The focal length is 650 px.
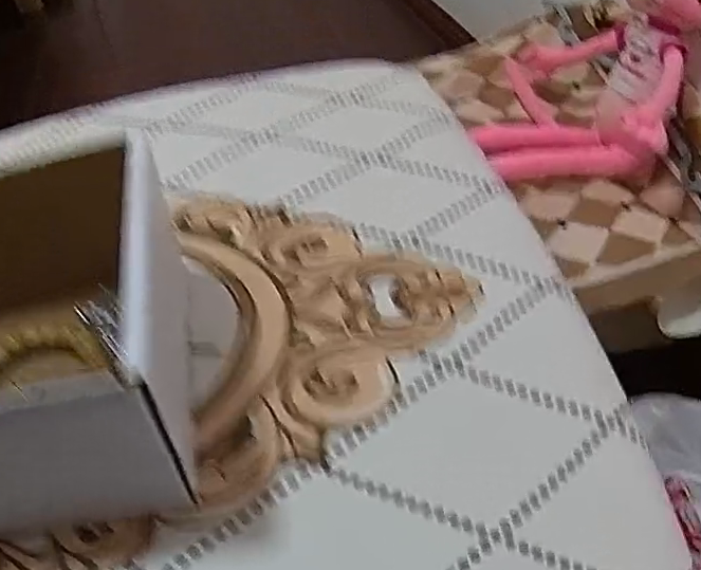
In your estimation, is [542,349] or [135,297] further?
[542,349]

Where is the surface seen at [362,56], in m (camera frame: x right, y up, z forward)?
(0.046, 0.535, 1.460)

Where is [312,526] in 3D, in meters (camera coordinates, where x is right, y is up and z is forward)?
(-0.011, -0.074, 0.192)

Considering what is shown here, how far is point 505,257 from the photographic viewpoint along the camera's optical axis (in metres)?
0.28

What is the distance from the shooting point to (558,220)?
26.21 inches

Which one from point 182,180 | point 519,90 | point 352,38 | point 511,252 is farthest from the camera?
point 352,38

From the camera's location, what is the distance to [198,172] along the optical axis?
0.33 m

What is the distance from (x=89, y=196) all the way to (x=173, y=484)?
12.4 cm

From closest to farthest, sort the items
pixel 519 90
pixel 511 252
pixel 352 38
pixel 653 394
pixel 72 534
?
pixel 72 534 < pixel 511 252 < pixel 653 394 < pixel 519 90 < pixel 352 38

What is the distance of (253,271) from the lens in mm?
276

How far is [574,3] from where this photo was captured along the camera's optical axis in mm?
844

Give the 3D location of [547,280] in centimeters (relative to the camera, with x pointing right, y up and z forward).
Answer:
(8.4, 0.5, 27.1)

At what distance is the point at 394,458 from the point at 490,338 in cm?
6.5

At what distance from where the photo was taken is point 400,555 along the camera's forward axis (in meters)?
0.19

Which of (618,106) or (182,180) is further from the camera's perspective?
(618,106)

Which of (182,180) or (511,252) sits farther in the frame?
(182,180)

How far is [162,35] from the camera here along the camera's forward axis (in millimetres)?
1641

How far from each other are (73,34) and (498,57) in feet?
4.67

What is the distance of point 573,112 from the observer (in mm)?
808

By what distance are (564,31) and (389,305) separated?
2.494ft

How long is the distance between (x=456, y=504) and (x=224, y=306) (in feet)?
0.40

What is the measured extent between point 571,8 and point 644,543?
85.0 centimetres

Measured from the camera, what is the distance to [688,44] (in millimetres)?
649
